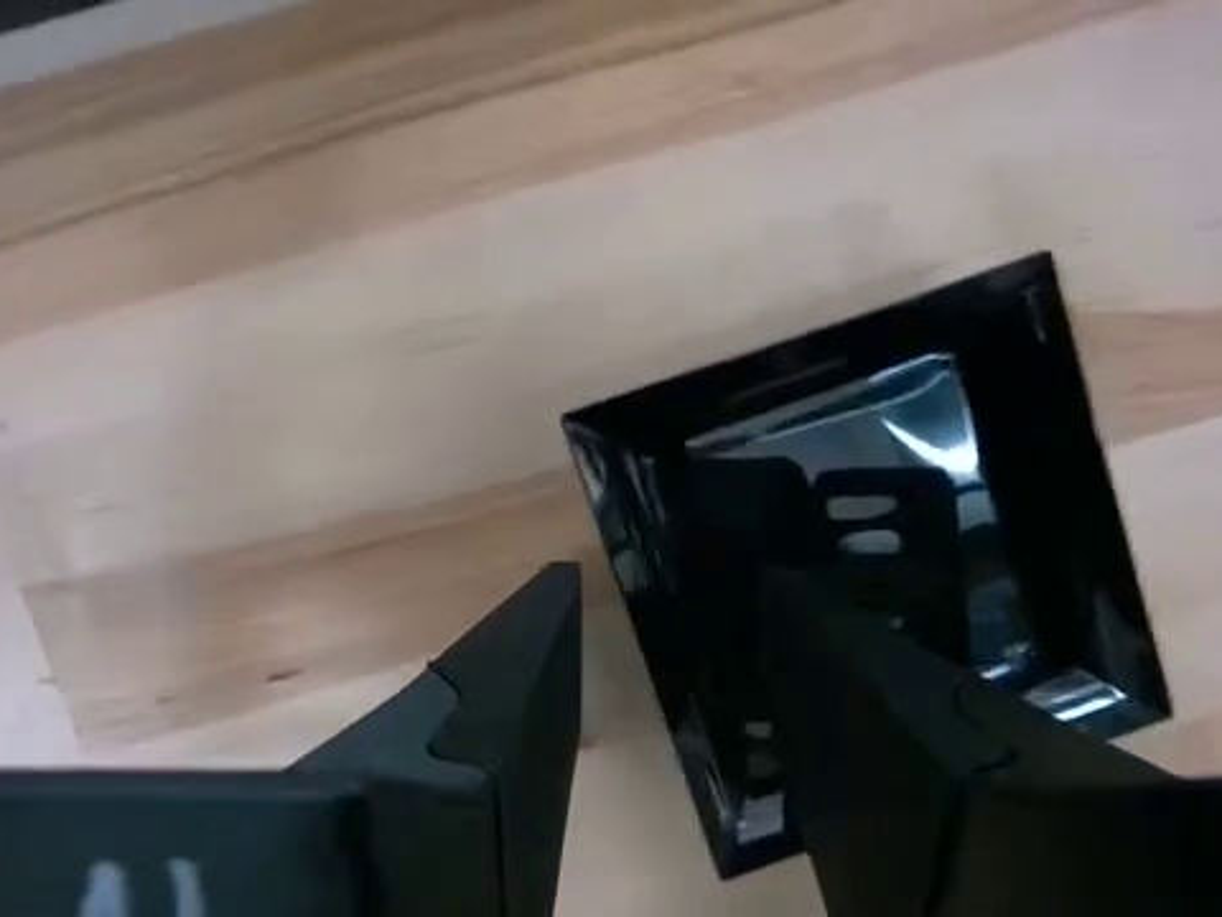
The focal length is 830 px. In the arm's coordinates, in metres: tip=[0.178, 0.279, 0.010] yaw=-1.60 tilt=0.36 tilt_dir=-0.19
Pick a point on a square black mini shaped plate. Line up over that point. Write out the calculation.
Square black mini shaped plate: pixel (871, 457)
Spot straight below the gripper: (684, 608)
Error right in the picture: about 0.021 m
Error up in the picture: about 0.020 m
Picture right, in the arm's axes = (cos(yaw), sin(yaw)) = (cos(-1.60), sin(-1.60)) = (-0.029, -1.000)
Picture up, in the arm's axes = (-sin(yaw), cos(yaw)) = (1.000, -0.029)
Move = error right * picture right + error up * picture up = 0.021 * (-0.029, -1.000) + 0.020 * (1.000, -0.029) = (0.019, -0.022) m
Target = tip + move = (0.178, 0.279) + (0.019, -0.022) = (0.197, 0.257) m
Length of the move = sqrt(0.019^2 + (-0.022)^2) = 0.029 m
Lined up before the move (within 0.02 m)? 0.029 >= 0.02, so no
